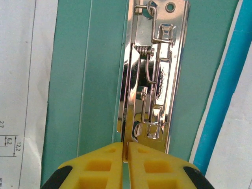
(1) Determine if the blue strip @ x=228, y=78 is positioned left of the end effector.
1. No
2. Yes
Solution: 1
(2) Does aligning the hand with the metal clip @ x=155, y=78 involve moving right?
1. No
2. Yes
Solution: 2
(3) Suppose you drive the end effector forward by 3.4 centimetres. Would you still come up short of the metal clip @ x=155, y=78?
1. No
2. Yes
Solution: 1
